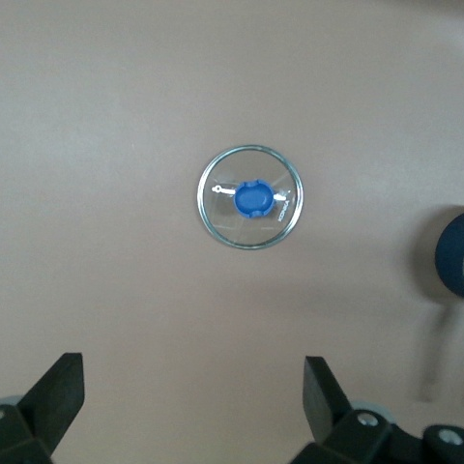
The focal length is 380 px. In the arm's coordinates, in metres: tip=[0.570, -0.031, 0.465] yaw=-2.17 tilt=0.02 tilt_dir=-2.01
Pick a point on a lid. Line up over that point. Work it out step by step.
Lid: at (249, 197)
Going straight down, the gripper lands at: (206, 249)
Error right in the image ≈ 0.069 m
Error up in the image ≈ 0.086 m
Image right, in the arm's axes = (cos(yaw), sin(yaw)) = (cos(-2.17), sin(-2.17)) = (-0.564, -0.826)
Image up, in the arm's axes = (-sin(yaw), cos(yaw)) = (0.826, -0.564)
Move = error right · image right + error up · image up = 0.069 · (-0.564, -0.826) + 0.086 · (0.826, -0.564) = (0.032, -0.105) m
Target = tip + move = (0.570, -0.031) + (0.032, -0.105) = (0.602, -0.136) m
Length of the move = √(0.032² + (-0.105)²) = 0.110 m
Lined up before the move (within 0.02 m)? 0.110 ≥ 0.02, so no
